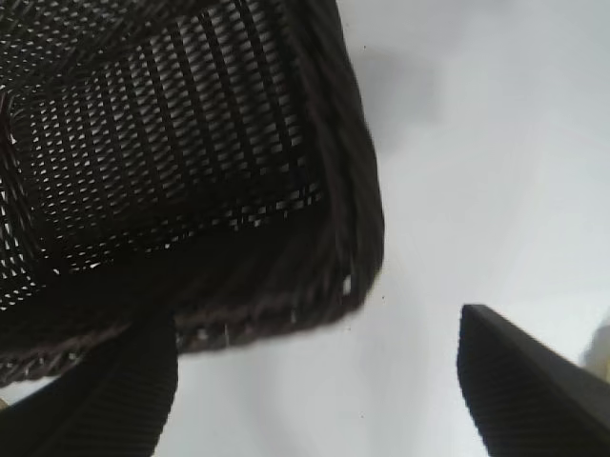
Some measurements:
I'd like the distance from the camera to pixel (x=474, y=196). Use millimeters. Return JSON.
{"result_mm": 318}
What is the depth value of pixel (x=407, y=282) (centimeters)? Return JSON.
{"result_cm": 32.5}
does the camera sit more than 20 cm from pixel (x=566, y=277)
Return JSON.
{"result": true}
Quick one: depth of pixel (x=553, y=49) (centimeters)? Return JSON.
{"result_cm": 31.0}
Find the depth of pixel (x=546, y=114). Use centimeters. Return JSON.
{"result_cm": 30.9}
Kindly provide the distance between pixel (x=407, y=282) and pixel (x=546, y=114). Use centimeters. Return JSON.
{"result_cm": 13.7}
